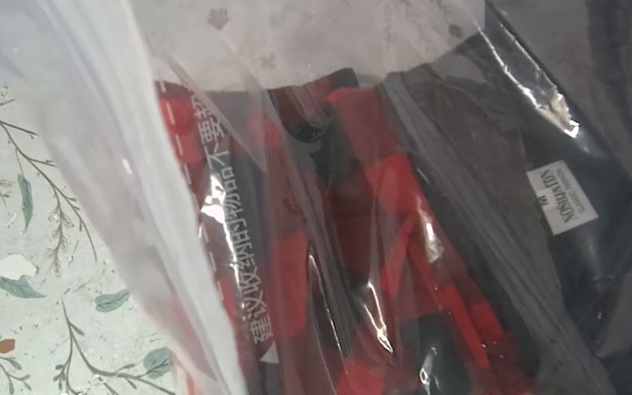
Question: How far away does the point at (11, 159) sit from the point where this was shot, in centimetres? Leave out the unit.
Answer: 27.3

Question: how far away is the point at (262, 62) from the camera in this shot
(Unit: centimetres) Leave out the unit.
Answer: 29.3

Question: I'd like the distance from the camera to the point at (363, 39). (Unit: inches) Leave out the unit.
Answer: 11.7

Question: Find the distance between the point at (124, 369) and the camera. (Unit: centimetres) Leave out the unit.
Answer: 24.2

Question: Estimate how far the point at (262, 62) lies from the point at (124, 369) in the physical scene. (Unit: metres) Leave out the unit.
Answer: 0.192

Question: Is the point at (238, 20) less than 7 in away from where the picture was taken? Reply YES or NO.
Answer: NO

